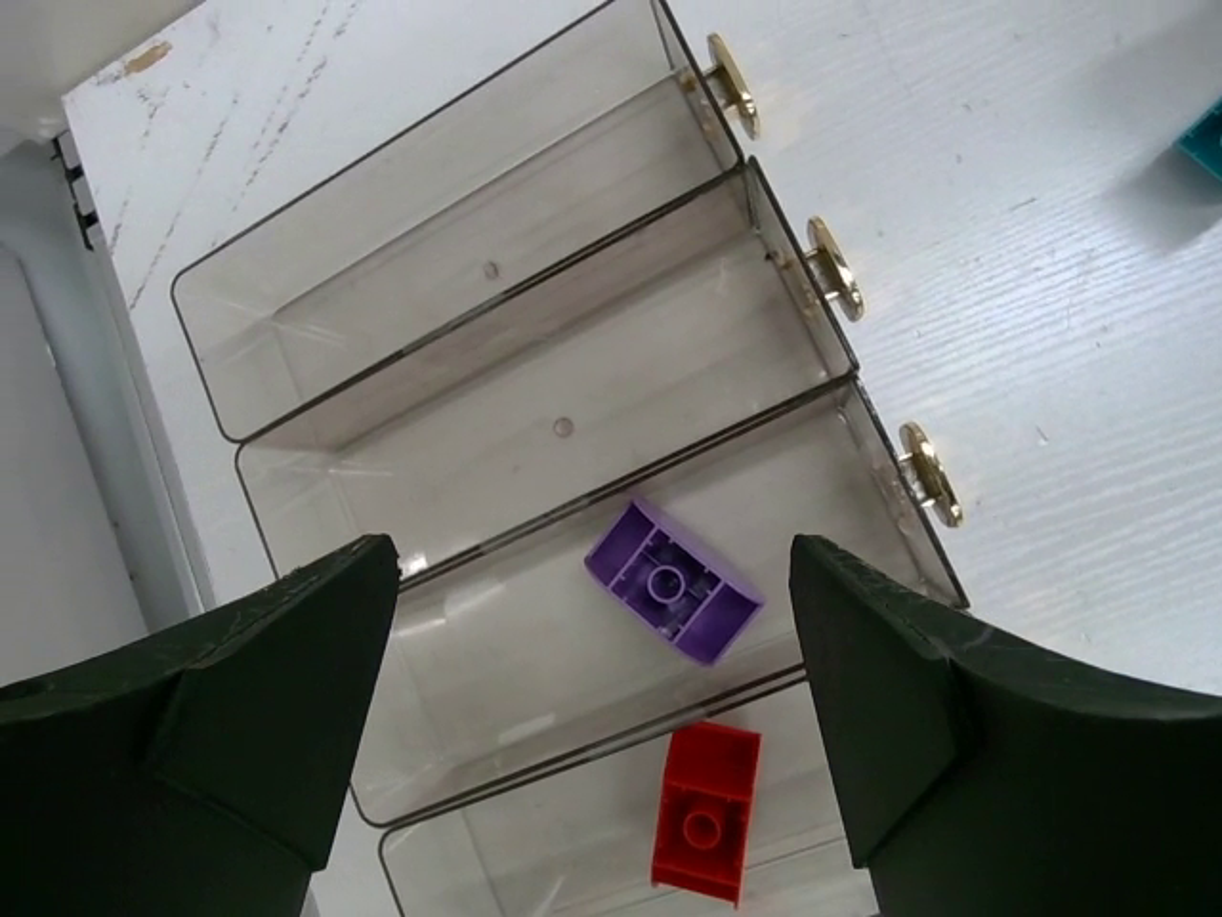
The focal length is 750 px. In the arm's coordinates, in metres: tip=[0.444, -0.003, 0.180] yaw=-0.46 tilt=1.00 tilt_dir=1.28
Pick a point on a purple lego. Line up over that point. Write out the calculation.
Purple lego: at (646, 562)
Where the gripper would land: (689, 543)
Gap right in the picture ≈ -0.017 m
Gap up in the picture ≈ -0.008 m
Picture right, in the arm's axes = (cos(yaw), sin(yaw)) = (cos(-0.46), sin(-0.46)) = (0.896, -0.444)
Picture up, in the arm's axes = (-sin(yaw), cos(yaw)) = (0.444, 0.896)
Move = gap right × picture right + gap up × picture up = -0.017 × (0.896, -0.444) + (-0.008) × (0.444, 0.896) = (-0.019, 0.000) m
New position = tip + move = (0.444, -0.003) + (-0.019, 0.000) = (0.425, -0.003) m
Distance to move = √((-0.019)² + 0.000²) = 0.019 m
Already lined up (within 0.02 m)? 0.019 < 0.02, so yes
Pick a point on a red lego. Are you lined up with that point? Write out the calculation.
Red lego: at (711, 759)
Where the gripper would land: (689, 543)
Gap right in the picture ≈ 0.004 m
Gap up in the picture ≈ -0.078 m
Picture right, in the arm's axes = (cos(yaw), sin(yaw)) = (cos(-0.46), sin(-0.46)) = (0.896, -0.444)
Picture up, in the arm's axes = (-sin(yaw), cos(yaw)) = (0.444, 0.896)
Move = gap right × picture right + gap up × picture up = 0.004 × (0.896, -0.444) + (-0.078) × (0.444, 0.896) = (-0.031, -0.072) m
New position = tip + move = (0.444, -0.003) + (-0.031, -0.072) = (0.413, -0.075) m
Distance to move = √((-0.031)² + (-0.072)²) = 0.078 m
Lined up (within 0.02 m)? 0.078 ≥ 0.02, so no
